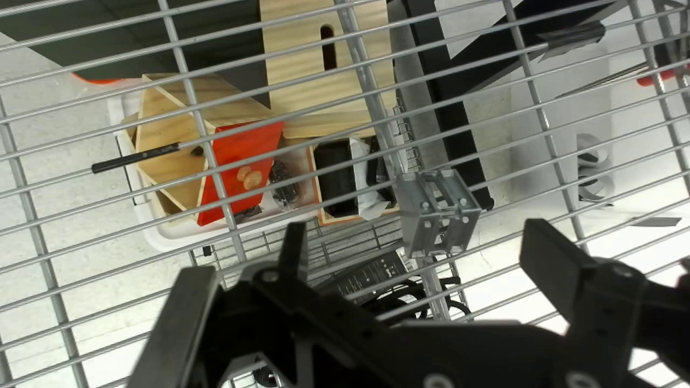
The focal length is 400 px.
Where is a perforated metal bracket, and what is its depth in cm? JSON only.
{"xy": [434, 216], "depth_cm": 25.8}
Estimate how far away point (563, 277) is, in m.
0.13
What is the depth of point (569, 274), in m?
0.13
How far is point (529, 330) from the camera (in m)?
0.09
